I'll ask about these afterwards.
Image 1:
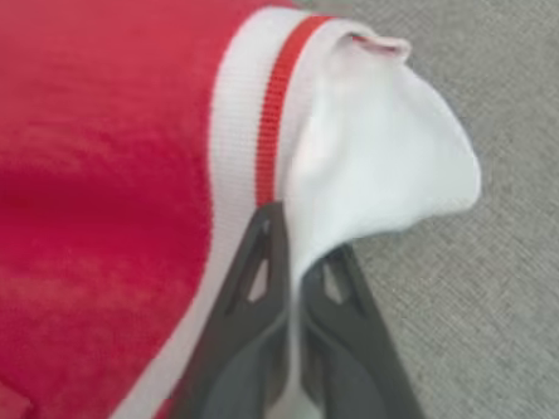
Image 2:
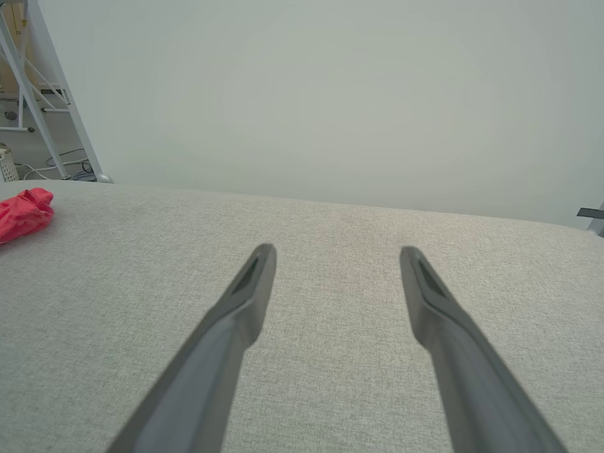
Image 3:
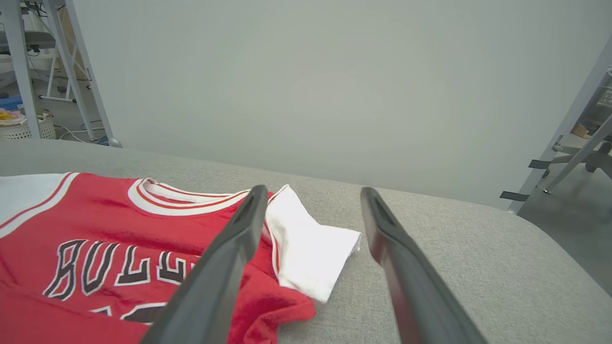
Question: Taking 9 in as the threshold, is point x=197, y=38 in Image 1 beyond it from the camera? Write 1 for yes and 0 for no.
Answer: 0

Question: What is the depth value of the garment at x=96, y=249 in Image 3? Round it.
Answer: Approximately 8 in.

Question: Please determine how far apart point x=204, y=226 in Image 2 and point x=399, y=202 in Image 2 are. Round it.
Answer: 17 in or so.

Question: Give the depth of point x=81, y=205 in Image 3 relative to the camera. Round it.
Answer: 11 in, roughly.

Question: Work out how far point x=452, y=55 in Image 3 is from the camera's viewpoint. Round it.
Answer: It's roughly 18 in from the lens.

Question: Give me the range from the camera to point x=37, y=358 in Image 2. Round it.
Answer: 10 in, roughly.

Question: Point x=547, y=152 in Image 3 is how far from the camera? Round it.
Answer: About 20 in from the camera.

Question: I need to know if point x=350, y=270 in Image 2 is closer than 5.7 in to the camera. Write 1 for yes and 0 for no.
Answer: 0

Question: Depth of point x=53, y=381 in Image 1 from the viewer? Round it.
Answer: The camera is 5 in from point x=53, y=381 in Image 1.

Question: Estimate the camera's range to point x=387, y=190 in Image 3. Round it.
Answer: It's 16 in away.

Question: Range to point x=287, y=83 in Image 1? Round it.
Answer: Around 5 in.

